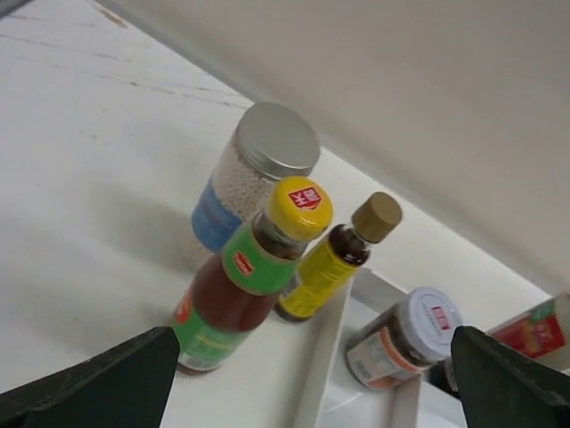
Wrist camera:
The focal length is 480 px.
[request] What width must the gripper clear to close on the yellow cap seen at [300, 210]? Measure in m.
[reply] Somewhere near 0.032 metres.
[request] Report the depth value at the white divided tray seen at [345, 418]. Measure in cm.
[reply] 40.9 centimetres.
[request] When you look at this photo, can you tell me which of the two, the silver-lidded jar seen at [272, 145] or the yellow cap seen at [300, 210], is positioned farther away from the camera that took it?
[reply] The silver-lidded jar is further.
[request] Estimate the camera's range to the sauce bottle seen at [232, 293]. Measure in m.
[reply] Close to 0.272 metres.
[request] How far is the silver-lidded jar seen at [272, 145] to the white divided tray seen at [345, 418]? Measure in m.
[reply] approx 0.236 metres
